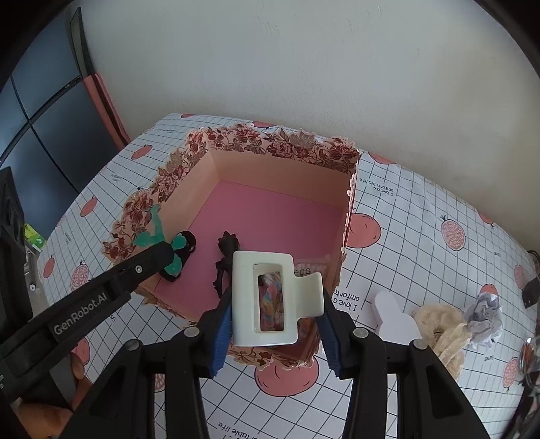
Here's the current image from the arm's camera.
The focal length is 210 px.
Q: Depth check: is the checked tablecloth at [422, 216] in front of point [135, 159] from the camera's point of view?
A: yes
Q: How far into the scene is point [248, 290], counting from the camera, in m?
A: The estimated depth of point [248, 290] from the camera is 0.100 m.
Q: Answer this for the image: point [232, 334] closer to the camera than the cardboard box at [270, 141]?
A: yes
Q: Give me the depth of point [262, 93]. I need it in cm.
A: In this image, the depth of point [262, 93] is roughly 45.3 cm.
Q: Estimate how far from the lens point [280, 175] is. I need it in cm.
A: Along the camera's viewing axis, point [280, 175] is 29.9 cm out.
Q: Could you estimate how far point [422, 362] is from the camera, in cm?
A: Point [422, 362] is at a depth of 5.0 cm.
